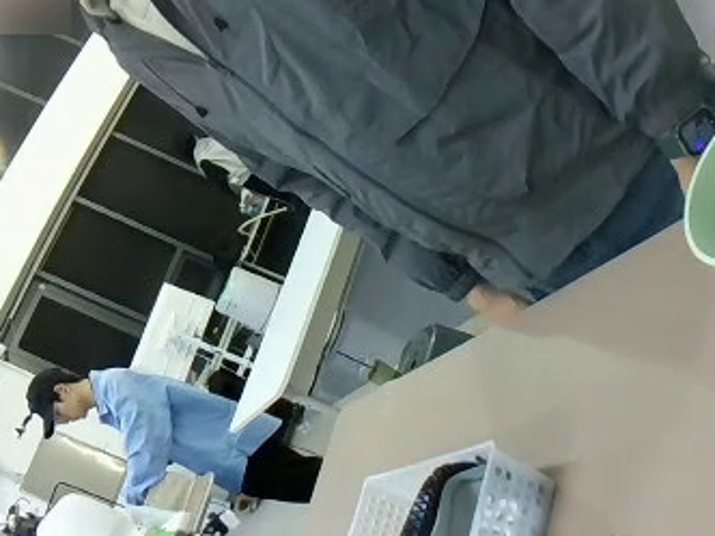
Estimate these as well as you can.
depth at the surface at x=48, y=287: 530.3 cm.
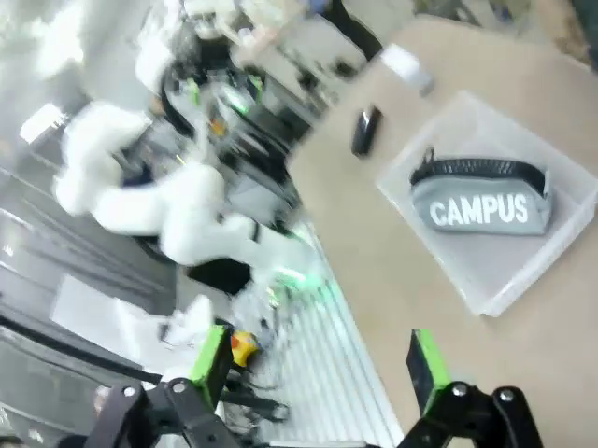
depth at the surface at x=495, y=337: 36.4 cm.
